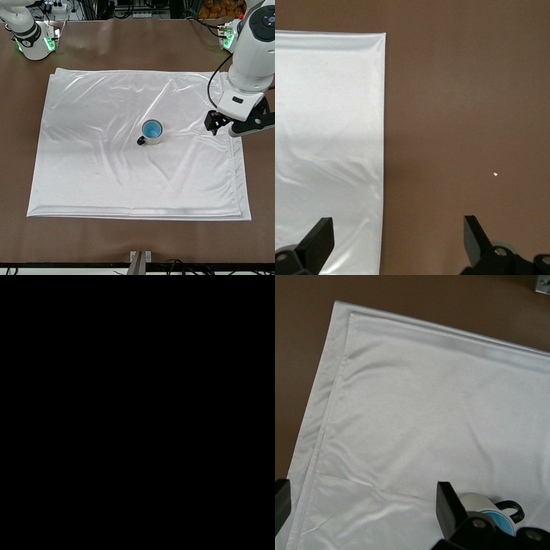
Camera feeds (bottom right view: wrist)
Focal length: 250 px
[INFO] the mug at pixel x=479, y=503 forward distance from tips along the approach axis: 278 mm
[INFO] the mug at pixel x=479, y=503 vertical alignment error from the gripper's centerline, hand camera: down by 156 mm
[INFO] the mug at pixel x=479, y=503 side-to-side offset from the fingertips: right by 193 mm
